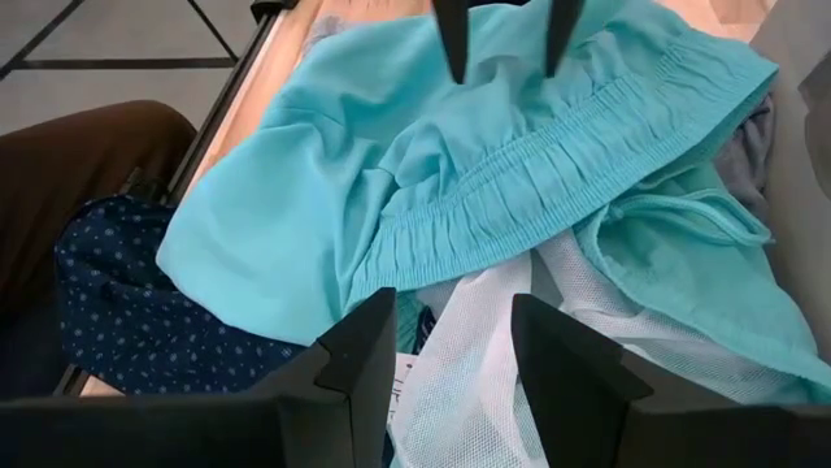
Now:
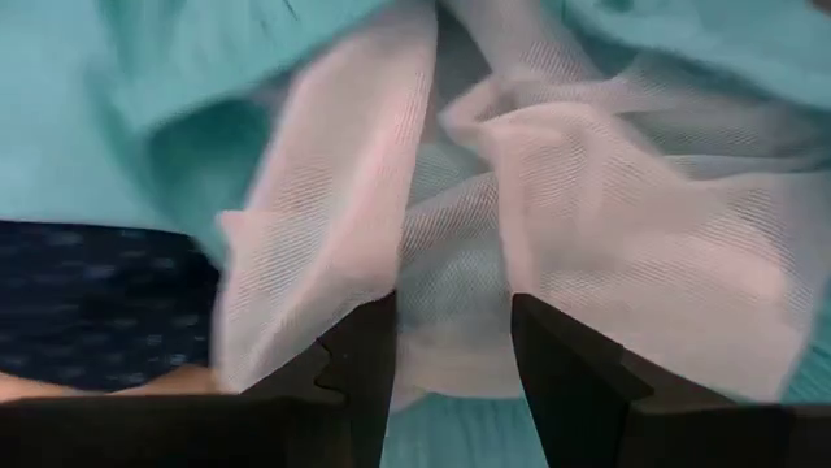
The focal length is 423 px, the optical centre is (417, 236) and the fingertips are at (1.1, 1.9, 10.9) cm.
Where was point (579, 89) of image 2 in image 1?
[611, 319]
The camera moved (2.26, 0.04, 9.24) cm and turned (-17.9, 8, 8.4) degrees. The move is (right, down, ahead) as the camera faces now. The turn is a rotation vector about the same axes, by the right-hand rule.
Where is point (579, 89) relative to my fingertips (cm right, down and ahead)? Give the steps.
Match in image 1: (611, 319)
Lens distortion: small
Without the rotation = (611, 319) rotated by (17.9, -8, -8.4) degrees = (543, 161)
Parallax in y = 161 - 89 = 72 px
Pixels from centre = 161 - 236 = -75 px
Depth = (focal length * move down - pixels from centre * move ahead) / parallax = (423 * 0.04 - (-75) * 9.24) / 72 = (16.92 - (-693)) / 72 = 709.92 / 72 = 9.9 cm
Right of the camera = (x - centre x) * depth / focal length = (579 - 417) * 9.9 / 423 = 3.8 cm
Down from the camera = (y - centre y) * depth / focal length = (89 - 236) * 9.9 / 423 = -3.4 cm
From the fingertips = (right, down, depth) - fingertips = (3.8, -3.4, 9.9) - (1.1, 1.9, 10.9) = (2.7, -5.3, -1.0) cm
If I closed now, would that point be between the fingertips? no
